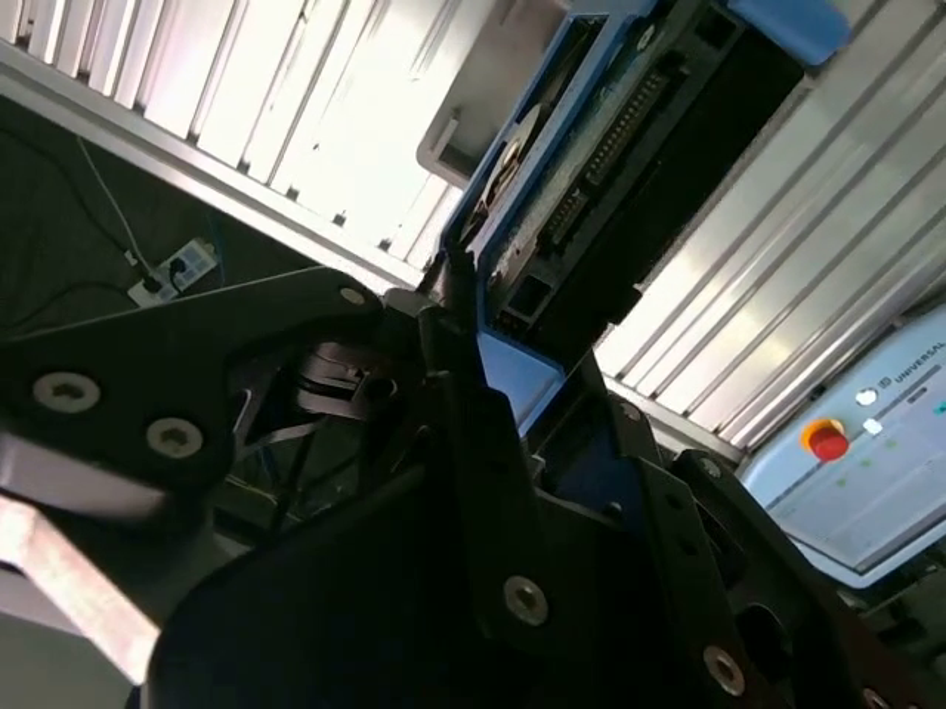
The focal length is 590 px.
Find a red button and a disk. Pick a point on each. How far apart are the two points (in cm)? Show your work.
Red button: at (825, 439), depth ≈ 49.9 cm
Disk: at (593, 163), depth ≈ 10.7 cm
Difference across the image ≈ 30.3 cm
Depth difference = 49.9 - 10.7 = 39.2 cm
Straight-line distance = √(difference across the image² + depth difference²) = √(30.3² + 39.2²) = 49.5 cm
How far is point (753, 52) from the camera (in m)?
0.092
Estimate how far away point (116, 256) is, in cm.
133.0
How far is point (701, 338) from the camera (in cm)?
50.9
